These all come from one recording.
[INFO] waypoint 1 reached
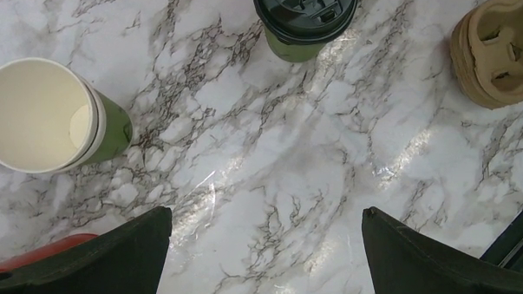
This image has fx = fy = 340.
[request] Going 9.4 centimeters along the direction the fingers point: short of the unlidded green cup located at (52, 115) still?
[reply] yes
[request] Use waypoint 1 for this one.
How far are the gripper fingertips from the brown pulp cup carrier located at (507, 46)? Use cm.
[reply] 37.7
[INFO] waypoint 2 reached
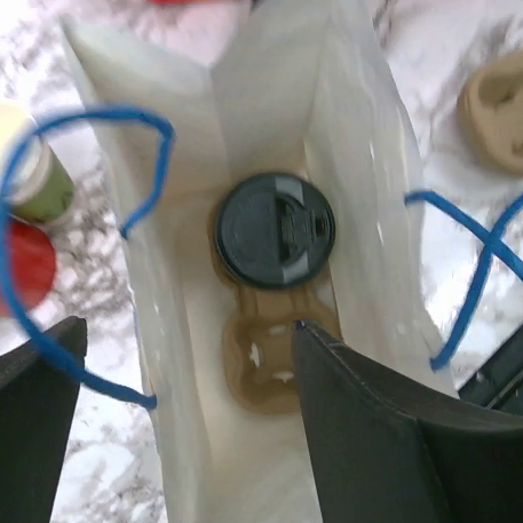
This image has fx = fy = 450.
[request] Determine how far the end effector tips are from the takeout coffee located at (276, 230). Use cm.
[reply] 19.2
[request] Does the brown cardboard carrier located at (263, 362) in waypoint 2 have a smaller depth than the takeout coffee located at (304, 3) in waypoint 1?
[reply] no
